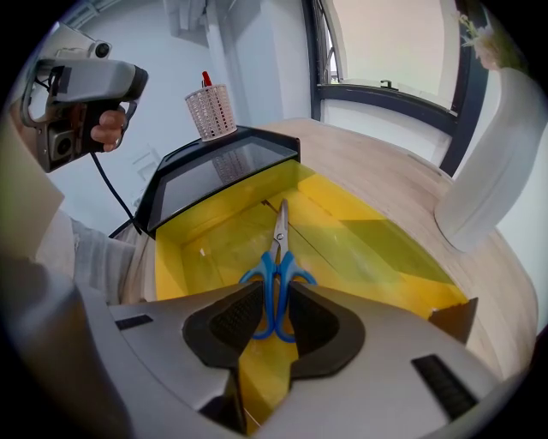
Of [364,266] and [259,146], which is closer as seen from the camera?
[364,266]

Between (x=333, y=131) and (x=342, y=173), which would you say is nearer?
(x=342, y=173)

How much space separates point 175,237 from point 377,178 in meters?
0.332

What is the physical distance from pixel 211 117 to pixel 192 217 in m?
0.197

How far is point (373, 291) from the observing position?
9.9 cm

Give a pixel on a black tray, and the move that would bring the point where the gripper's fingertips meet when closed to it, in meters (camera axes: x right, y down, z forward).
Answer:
[223,172], offset (-0.060, -0.111, 0.047)

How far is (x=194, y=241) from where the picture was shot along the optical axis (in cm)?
15.1

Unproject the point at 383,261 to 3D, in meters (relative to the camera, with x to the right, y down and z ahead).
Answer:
(0.112, 0.045, 0.109)

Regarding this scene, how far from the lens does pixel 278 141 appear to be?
175 mm

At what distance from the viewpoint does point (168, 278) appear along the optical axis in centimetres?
9.4

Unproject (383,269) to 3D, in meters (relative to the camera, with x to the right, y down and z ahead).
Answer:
(0.111, 0.053, 0.106)

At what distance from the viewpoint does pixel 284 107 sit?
713 mm

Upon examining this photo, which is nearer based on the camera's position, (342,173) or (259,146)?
(259,146)

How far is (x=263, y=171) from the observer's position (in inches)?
5.65

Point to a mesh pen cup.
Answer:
[211,111]

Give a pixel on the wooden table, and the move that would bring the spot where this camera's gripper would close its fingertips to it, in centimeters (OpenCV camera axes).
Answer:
[384,163], offset (26.1, -18.2, 12.8)

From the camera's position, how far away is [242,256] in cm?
13.6

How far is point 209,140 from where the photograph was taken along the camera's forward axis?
222mm

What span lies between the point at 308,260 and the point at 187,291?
134 mm

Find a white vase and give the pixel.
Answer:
(488, 163)

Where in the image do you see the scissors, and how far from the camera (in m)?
[278, 258], 0.129 m

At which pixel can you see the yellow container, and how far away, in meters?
[376, 231], 0.107 meters
